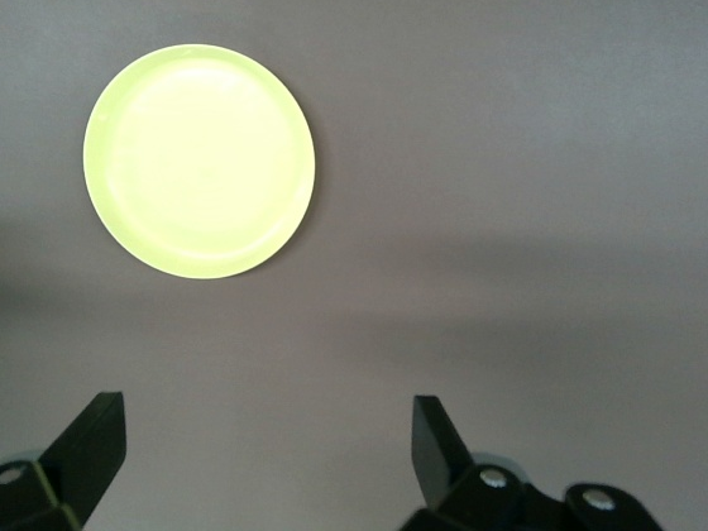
[INFO] the yellow plate at (x=200, y=162) z-depth: 40 cm
[INFO] the yellow plate at (x=200, y=162) vertical alignment error from the gripper's centerline, hand camera: up by 9 cm
[INFO] the yellow plate at (x=200, y=162) L/R of the gripper: left
